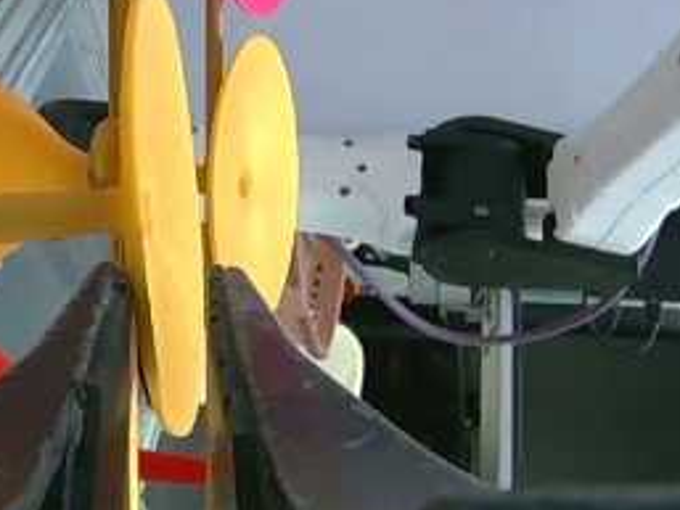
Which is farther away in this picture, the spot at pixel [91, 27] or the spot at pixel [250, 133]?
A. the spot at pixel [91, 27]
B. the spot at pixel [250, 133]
A. the spot at pixel [91, 27]
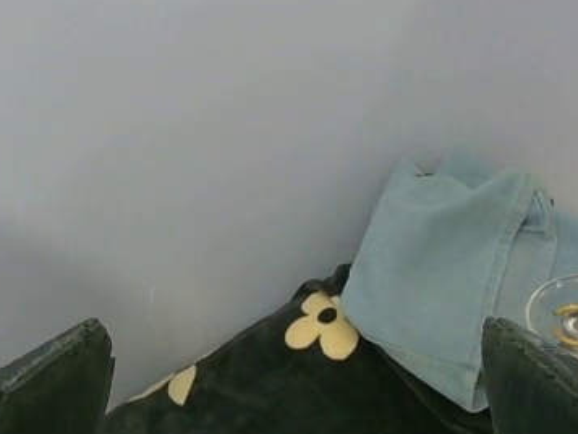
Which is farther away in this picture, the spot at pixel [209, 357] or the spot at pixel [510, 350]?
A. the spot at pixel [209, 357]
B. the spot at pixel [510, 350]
A. the spot at pixel [209, 357]
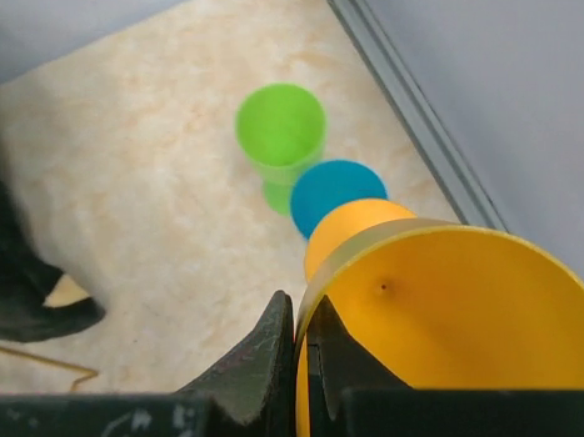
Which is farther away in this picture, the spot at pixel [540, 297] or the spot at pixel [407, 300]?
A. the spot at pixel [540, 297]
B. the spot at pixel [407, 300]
B. the spot at pixel [407, 300]
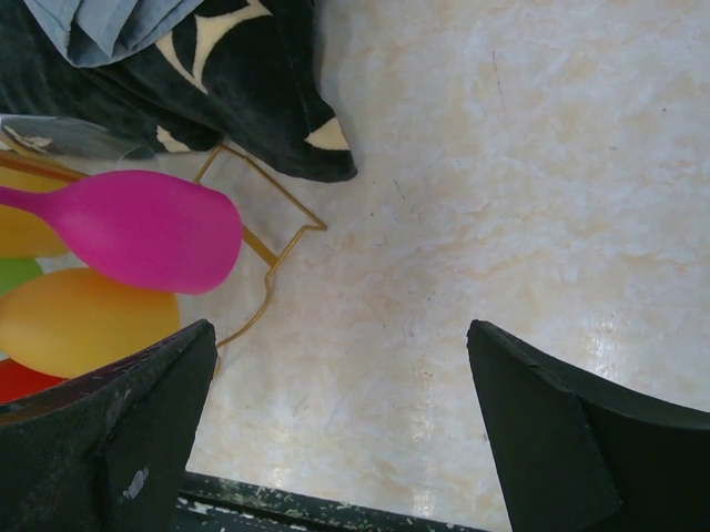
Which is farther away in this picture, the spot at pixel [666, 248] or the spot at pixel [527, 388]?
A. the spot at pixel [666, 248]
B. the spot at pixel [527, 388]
A. the spot at pixel [666, 248]
